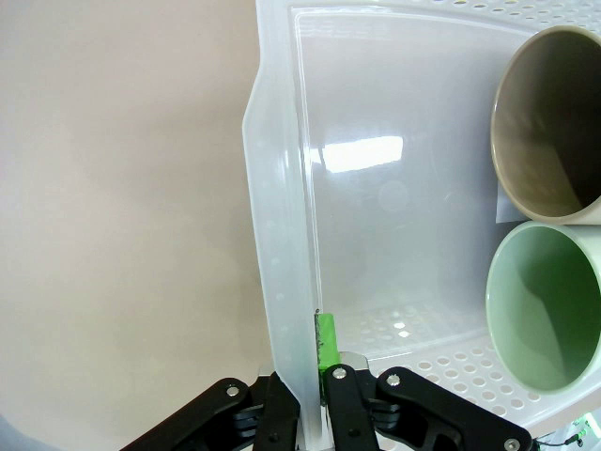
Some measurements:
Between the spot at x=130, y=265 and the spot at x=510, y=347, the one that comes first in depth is the spot at x=510, y=347.
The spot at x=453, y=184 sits 177 millimetres from the camera.
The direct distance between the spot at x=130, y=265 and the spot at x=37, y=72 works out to 147 millimetres.
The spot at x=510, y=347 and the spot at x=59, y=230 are 289 millimetres apart.
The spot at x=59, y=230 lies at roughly 190 millimetres from the camera.
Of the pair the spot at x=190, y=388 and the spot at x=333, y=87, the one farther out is the spot at x=190, y=388.
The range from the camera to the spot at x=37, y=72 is 158 millimetres.
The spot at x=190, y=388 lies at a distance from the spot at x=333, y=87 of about 221 millimetres.
